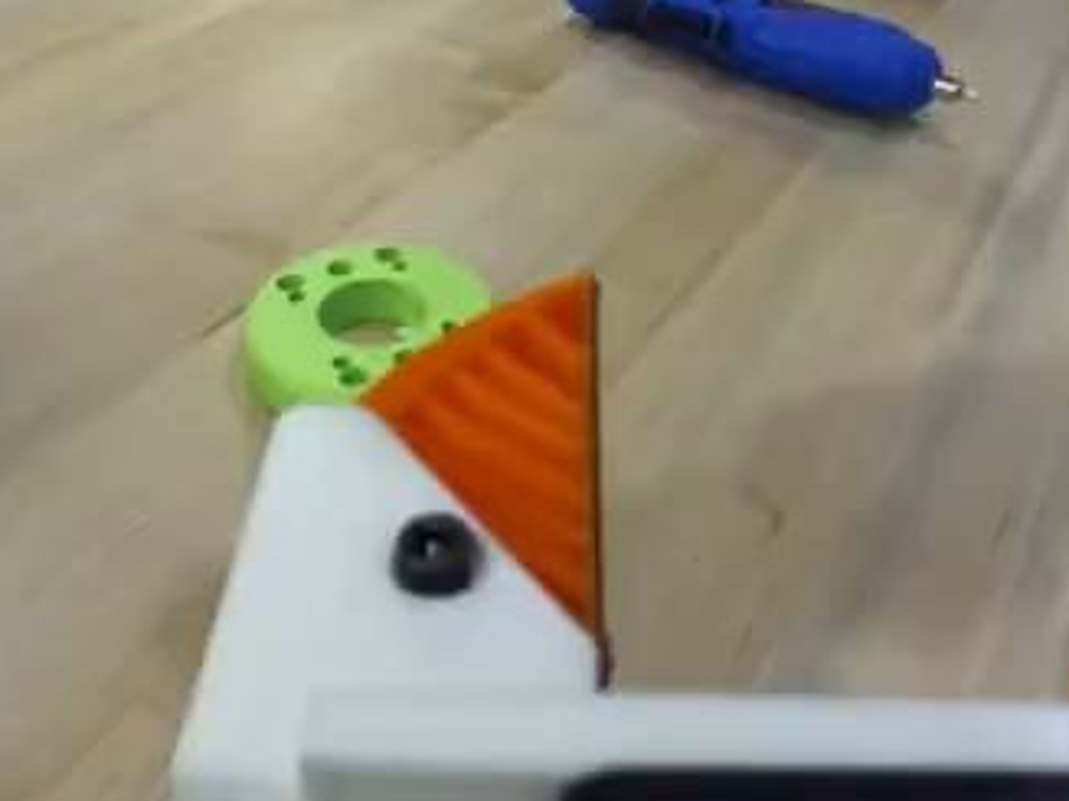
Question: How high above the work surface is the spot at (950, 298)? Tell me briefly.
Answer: The spot at (950, 298) is 0.0 cm above the work surface.

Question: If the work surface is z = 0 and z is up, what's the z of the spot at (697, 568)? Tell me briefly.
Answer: Relative to the work surface, the height of the spot at (697, 568) is 0.0 cm.

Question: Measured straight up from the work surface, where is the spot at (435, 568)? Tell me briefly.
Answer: Measured up from the work surface, the spot at (435, 568) is at 20.2 cm.

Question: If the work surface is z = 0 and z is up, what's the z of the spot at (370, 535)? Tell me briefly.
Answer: The spot at (370, 535) is 20.0 cm above the work surface.

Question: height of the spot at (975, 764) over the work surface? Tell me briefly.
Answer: Measured up from the work surface, the spot at (975, 764) is at 21.0 cm.

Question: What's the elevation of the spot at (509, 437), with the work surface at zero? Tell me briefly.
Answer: Measured up from the work surface, the spot at (509, 437) is at 19.5 cm.

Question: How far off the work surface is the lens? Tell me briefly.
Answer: The lens's height over the work surface is 28.4 cm.

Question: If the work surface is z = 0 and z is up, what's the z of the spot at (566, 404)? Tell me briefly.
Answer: Relative to the work surface, the height of the spot at (566, 404) is 19.5 cm.

